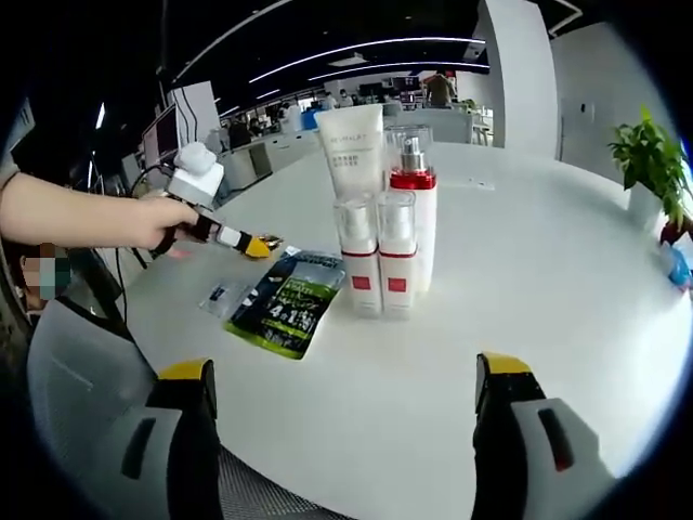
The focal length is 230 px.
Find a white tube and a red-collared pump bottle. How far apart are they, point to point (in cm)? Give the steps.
White tube: at (350, 130), depth ~ 16.6 cm
Red-collared pump bottle: at (354, 211), depth ~ 15.6 cm
Difference across the image ~ 7.2 cm
Depth difference = 16.6 - 15.6 = 1.0 cm
Distance = sqrt(difference across the image**2 + depth difference**2) = sqrt(7.2**2 + 1.0**2) = 7.3 cm
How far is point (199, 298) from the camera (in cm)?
29.0
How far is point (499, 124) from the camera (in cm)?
178.7
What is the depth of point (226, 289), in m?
0.296
